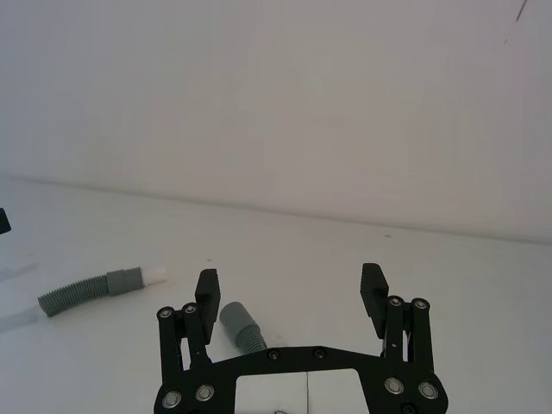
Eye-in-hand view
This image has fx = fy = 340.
<question>Tell me how much more distant the spot at (322, 189) is than the long pipe seen at (242, 326).
[1] 37.5 centimeters [2] 26.0 centimeters [3] 53.9 centimeters</question>
<answer>[2] 26.0 centimeters</answer>
<question>Tell me how much more distant the spot at (250, 203) is than the spot at (534, 336).
[1] 25.7 centimeters [2] 40.3 centimeters</question>
<answer>[1] 25.7 centimeters</answer>
<question>Tell me how much more distant the spot at (30, 218) is than the spot at (494, 128).
[1] 3.7 centimeters [2] 7.8 centimeters [3] 1.8 centimeters [4] 0.9 centimeters</question>
<answer>[2] 7.8 centimeters</answer>
<question>Tell me how much more distant the spot at (38, 146) is than the spot at (424, 153).
[1] 20.1 centimeters [2] 6.8 centimeters [3] 9.7 centimeters [4] 14.0 centimeters</question>
<answer>[4] 14.0 centimeters</answer>
<question>In three-dimensional space, how far apart are the spot at (38, 146) and the long pipe seen at (242, 326)?
[1] 59.3 centimeters [2] 125.1 centimeters</question>
<answer>[1] 59.3 centimeters</answer>
